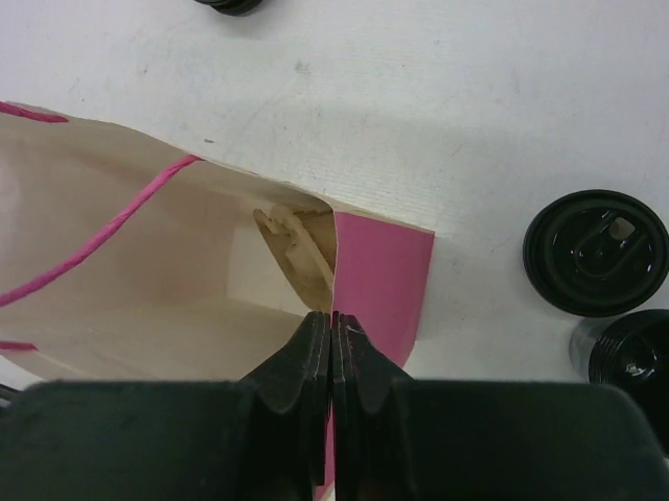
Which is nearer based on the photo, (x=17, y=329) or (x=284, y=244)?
(x=17, y=329)

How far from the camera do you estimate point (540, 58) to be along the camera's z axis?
0.382 m

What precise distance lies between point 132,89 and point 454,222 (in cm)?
40.1

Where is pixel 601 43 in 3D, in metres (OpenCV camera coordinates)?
(0.245, -0.188, 0.370)

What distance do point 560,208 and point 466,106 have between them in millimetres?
156

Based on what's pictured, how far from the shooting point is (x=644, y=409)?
0.269 meters

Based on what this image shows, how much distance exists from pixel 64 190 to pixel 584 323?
40.4 centimetres

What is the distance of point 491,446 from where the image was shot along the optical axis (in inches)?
1.19

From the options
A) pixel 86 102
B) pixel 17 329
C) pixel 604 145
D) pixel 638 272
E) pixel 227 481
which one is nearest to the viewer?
pixel 227 481

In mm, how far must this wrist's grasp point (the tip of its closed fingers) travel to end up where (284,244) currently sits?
148

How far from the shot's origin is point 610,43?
1.209 ft

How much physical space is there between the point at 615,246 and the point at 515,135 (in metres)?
0.156

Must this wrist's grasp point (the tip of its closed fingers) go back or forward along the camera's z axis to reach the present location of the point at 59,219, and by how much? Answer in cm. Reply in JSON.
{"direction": "forward", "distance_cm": 9.3}

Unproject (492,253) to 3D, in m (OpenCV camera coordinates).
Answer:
(0.151, 0.004, 0.386)

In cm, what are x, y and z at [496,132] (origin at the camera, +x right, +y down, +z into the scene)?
(15.5, -11.1, 38.9)

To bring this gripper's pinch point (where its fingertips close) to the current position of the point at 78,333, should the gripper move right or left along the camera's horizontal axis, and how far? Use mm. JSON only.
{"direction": "left", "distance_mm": 148}

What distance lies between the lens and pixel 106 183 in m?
0.264

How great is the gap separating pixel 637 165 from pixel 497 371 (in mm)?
222

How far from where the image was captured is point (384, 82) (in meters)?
0.415

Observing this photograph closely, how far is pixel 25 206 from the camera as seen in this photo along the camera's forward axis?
0.227 metres

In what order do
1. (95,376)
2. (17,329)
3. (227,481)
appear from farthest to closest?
(17,329)
(95,376)
(227,481)

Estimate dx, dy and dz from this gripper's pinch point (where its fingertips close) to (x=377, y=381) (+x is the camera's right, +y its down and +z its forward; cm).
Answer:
(1.2, 0.7, -6.9)

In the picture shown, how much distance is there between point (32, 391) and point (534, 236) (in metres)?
0.311

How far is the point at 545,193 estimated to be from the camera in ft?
1.237

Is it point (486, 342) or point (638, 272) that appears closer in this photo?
point (638, 272)

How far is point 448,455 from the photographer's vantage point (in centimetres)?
3.0
